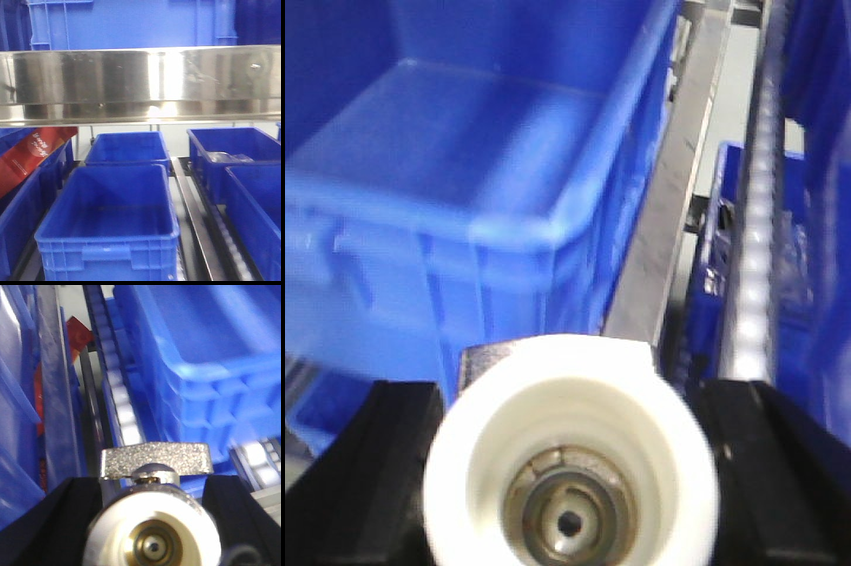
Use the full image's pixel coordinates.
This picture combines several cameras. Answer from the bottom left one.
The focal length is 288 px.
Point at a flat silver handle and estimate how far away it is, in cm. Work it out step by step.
Position in the image: (153, 458)
Edges: (101, 462), (210, 457)
Apparent size = √((210 − 101)² + (462 − 457)²) = 109 px
Real size ≈ 4.7 cm
Distance from the camera = focal length × real size / apparent size = 288 × 4.7 / 109 = 12.4 cm
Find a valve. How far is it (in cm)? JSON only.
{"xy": [153, 536], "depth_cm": 8.5}
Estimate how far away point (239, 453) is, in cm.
36.5
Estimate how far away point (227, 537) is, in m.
0.076
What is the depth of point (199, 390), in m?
0.221
